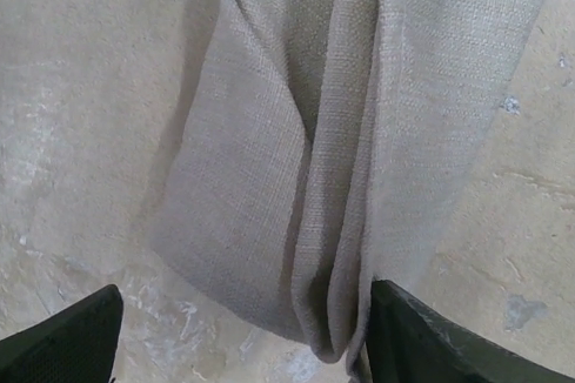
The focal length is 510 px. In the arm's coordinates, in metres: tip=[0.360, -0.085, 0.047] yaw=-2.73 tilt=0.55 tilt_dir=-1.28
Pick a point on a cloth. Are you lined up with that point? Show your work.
Cloth: at (378, 15)
Going straight down, the gripper lands at: (250, 294)
Offset right in the image ≈ 0.033 m
Offset up in the image ≈ 0.076 m
Image right, in the arm's axes = (cos(yaw), sin(yaw)) = (cos(-2.73), sin(-2.73)) = (-0.916, -0.400)
Image up, in the arm's axes = (-sin(yaw), cos(yaw)) = (0.400, -0.916)
Move = offset right * image right + offset up * image up = 0.033 * (-0.916, -0.400) + 0.076 * (0.400, -0.916) = (0.000, -0.083) m
Target = tip + move = (0.360, -0.085) + (0.000, -0.083) = (0.360, -0.168) m
Length of the move = sqrt(0.000^2 + (-0.083)^2) = 0.083 m
Lined up (within 0.02 m)? 0.083 >= 0.02, so no
